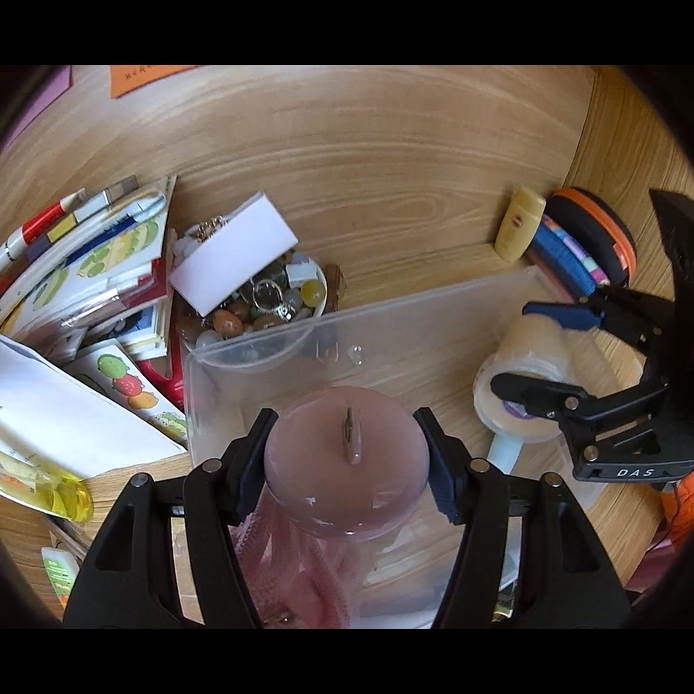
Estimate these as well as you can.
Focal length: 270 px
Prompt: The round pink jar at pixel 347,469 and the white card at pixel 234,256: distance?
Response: Going straight from the round pink jar at pixel 347,469 to the white card at pixel 234,256 covers 11.6 centimetres.

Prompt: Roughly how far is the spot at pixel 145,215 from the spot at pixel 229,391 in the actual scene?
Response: Measured point to point, the spot at pixel 145,215 and the spot at pixel 229,391 are 13.0 centimetres apart.

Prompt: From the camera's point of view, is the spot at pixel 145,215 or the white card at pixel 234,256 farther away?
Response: As for the white card at pixel 234,256 and the spot at pixel 145,215, the farther away is the white card at pixel 234,256.

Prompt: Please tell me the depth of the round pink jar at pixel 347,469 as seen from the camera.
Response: Along the camera's viewing axis, the round pink jar at pixel 347,469 is 7.5 centimetres out.

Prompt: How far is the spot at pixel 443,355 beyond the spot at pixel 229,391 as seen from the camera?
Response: Compared with the spot at pixel 229,391, the spot at pixel 443,355 is farther from the lens by 3.6 centimetres.

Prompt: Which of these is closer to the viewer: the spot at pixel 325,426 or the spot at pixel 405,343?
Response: The spot at pixel 325,426 and the spot at pixel 405,343 differ in depth, and the closer of them is the spot at pixel 325,426.

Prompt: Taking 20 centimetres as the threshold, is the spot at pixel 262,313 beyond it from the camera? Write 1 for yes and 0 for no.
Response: 0

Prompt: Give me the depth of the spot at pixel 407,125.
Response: The depth of the spot at pixel 407,125 is 15.7 centimetres.

